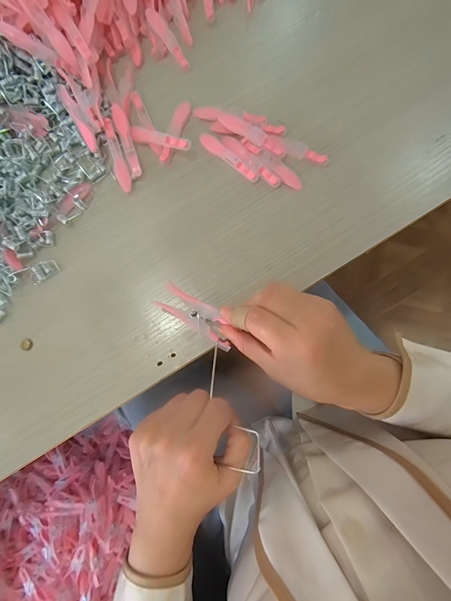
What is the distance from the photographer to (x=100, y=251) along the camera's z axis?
12.28 inches

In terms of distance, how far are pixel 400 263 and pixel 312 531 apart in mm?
1038

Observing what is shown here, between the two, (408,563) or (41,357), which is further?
(41,357)

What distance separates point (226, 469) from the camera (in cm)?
24.8

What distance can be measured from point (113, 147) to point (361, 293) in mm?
982

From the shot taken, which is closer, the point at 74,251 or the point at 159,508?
the point at 159,508

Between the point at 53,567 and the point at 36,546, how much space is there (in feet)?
0.179

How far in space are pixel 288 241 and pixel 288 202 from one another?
4.1 centimetres

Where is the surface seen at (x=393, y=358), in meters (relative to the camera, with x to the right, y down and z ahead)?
(0.146, 0.050, 0.270)

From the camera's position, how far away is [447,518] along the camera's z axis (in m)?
0.175

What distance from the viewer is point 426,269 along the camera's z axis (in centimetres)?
103.6

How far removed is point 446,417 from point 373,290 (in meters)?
0.894

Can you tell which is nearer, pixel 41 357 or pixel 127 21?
pixel 41 357

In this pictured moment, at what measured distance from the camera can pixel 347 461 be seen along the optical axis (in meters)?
0.242

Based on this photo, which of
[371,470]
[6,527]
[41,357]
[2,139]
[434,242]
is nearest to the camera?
[371,470]

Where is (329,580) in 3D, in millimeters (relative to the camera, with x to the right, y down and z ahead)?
(57, 154, 172)

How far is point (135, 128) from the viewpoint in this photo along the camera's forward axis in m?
0.328

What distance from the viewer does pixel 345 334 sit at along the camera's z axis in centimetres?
23.9

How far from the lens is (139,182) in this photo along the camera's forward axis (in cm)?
32.7

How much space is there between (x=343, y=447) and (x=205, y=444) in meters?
0.122

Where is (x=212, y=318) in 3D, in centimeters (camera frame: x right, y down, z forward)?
(-1.1, 1.5, 27.1)

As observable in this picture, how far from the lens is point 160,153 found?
1.076 feet

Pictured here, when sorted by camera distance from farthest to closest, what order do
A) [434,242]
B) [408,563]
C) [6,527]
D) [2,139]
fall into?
[434,242], [6,527], [2,139], [408,563]
